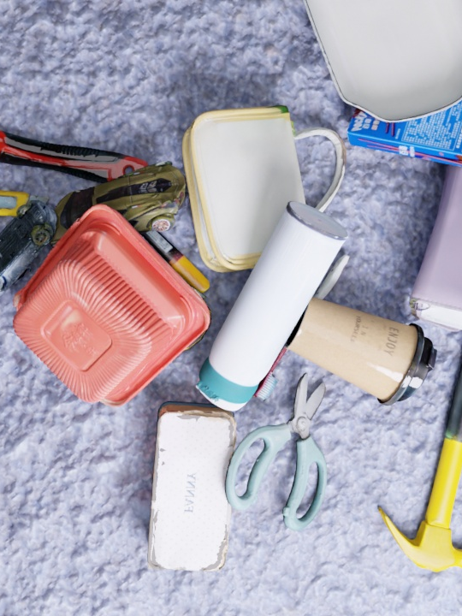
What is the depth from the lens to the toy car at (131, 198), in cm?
80.3
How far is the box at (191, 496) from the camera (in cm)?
83.1
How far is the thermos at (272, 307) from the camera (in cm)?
79.5
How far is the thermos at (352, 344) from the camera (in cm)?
82.5
